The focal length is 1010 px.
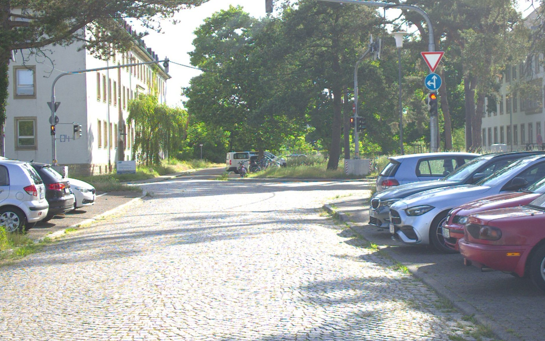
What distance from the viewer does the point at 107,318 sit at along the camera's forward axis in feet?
30.3

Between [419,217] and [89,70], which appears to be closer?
[419,217]

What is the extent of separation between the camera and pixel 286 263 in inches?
546

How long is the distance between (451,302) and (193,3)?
30.7 m

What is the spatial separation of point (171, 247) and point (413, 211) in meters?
3.92

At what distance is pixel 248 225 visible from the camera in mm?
20905

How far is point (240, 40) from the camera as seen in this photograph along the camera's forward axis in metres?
76.5

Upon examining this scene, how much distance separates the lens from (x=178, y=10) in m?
38.7

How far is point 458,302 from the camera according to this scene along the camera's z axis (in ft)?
34.8

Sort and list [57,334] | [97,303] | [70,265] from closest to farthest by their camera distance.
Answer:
[57,334]
[97,303]
[70,265]

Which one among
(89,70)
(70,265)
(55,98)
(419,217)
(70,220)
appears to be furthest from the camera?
(55,98)

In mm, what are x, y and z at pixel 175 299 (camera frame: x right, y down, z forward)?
(-994, 1322, 10352)

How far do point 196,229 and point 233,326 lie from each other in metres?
11.4

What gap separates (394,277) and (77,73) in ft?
160

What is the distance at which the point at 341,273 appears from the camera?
1287cm

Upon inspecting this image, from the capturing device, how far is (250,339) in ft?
27.1

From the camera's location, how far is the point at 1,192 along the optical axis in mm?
19544

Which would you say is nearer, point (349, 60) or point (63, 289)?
point (63, 289)

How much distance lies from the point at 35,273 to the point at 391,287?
15.6 ft

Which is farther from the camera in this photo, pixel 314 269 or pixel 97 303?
pixel 314 269

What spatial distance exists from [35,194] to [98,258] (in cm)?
521

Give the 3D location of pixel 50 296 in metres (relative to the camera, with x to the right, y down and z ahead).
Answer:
(-2.41, 1.35, 10.89)

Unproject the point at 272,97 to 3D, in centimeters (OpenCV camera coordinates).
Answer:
(1, -541, 7494)
